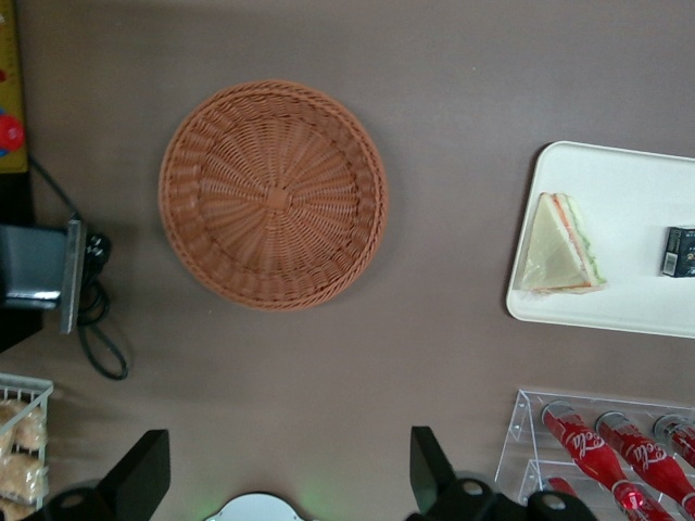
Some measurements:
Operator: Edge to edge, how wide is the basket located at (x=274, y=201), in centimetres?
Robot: 28.8 centimetres
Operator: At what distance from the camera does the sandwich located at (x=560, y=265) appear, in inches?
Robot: 22.0 inches
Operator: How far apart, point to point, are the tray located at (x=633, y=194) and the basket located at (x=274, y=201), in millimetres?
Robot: 515 millimetres
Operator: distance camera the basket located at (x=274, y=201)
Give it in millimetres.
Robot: 579 millimetres
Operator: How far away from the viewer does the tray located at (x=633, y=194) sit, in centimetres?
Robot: 60.4 centimetres
